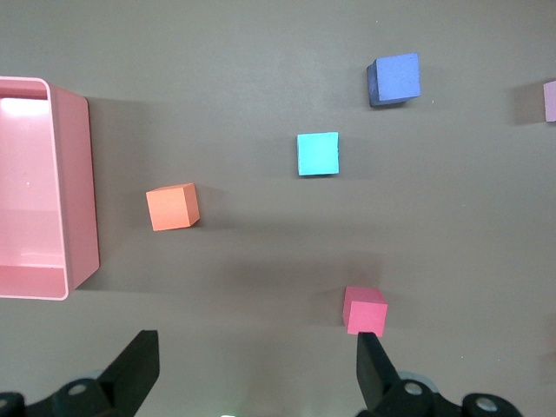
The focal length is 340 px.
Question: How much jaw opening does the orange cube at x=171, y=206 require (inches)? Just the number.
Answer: 3.0

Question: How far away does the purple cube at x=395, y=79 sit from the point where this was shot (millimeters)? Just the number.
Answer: 471

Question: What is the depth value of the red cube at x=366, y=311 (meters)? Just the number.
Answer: 0.541

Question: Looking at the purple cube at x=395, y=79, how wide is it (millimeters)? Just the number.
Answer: 78

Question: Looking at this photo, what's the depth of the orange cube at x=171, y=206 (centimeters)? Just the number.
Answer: 51.8

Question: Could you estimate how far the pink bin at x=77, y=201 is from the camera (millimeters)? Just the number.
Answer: 524

